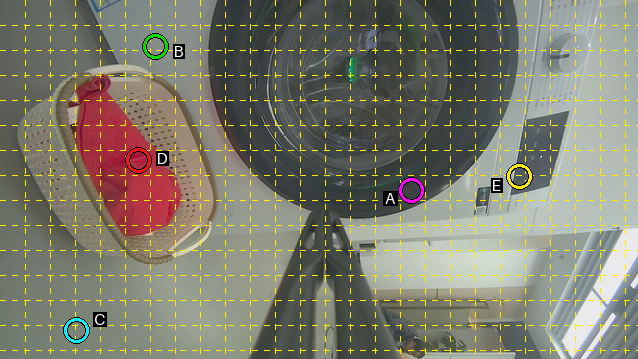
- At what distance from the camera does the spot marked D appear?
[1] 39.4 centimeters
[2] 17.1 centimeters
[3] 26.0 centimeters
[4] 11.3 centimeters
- 1
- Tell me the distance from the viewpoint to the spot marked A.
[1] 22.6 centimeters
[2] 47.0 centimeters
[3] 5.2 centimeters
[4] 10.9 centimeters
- 2
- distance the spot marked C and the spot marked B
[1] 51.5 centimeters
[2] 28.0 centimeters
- 1
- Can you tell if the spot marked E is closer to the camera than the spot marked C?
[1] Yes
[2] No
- 2
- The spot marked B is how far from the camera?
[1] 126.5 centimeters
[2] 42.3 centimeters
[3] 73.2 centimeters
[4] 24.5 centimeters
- 2
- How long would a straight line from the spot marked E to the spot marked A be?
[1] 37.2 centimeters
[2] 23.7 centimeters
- 2
